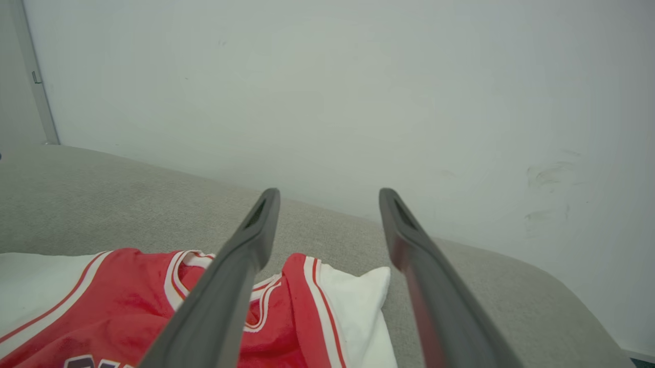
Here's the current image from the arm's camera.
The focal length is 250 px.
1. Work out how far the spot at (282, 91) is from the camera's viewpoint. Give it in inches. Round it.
22 in
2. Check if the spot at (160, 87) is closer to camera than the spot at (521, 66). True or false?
false
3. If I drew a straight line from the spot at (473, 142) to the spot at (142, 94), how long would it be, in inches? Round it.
33 in
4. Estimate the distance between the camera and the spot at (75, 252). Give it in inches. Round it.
10 in
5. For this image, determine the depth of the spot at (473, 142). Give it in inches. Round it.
20 in
